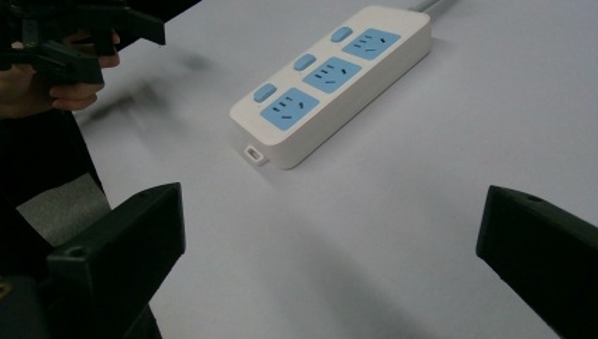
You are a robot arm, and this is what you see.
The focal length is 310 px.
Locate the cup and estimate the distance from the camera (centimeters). The camera can't see the cup from here.
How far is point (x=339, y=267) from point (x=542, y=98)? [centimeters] 16.5 cm.
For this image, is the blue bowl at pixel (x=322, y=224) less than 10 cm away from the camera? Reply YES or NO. I can't answer that: there isn't a blue bowl in the photo.
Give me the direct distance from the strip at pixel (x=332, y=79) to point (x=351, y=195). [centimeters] 8.8 cm.
